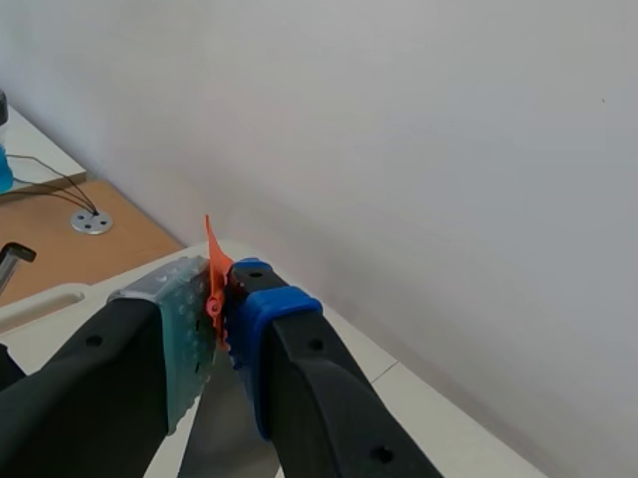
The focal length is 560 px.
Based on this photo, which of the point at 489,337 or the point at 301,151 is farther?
the point at 301,151

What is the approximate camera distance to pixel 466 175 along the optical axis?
640 mm

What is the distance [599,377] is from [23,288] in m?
0.797

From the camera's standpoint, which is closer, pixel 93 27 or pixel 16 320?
pixel 16 320

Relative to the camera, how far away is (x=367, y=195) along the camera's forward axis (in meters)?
0.728

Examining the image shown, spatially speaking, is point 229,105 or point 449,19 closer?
point 449,19

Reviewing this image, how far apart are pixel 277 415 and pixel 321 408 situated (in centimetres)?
2.7

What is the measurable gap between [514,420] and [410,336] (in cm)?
16.5

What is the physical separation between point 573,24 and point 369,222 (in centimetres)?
32.0

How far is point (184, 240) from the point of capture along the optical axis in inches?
39.46

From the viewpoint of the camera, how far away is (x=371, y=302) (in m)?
0.780

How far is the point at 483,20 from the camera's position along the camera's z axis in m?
0.579

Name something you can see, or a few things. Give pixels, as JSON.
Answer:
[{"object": "plate", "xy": [222, 473]}]

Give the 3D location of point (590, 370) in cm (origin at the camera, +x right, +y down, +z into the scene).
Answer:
(29.7, 14.5, 62.0)

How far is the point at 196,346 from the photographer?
0.118m

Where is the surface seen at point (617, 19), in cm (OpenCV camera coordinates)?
(26.2, -19.3, 51.3)

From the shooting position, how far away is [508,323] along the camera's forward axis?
0.664 metres

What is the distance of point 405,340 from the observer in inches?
30.15
